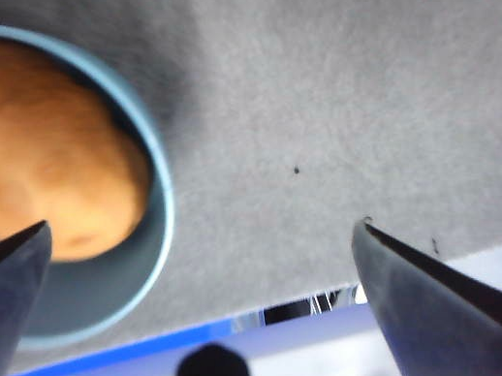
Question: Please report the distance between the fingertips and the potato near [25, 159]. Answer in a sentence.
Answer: The separation between the fingertips and the potato near [25, 159] measures 62 mm.

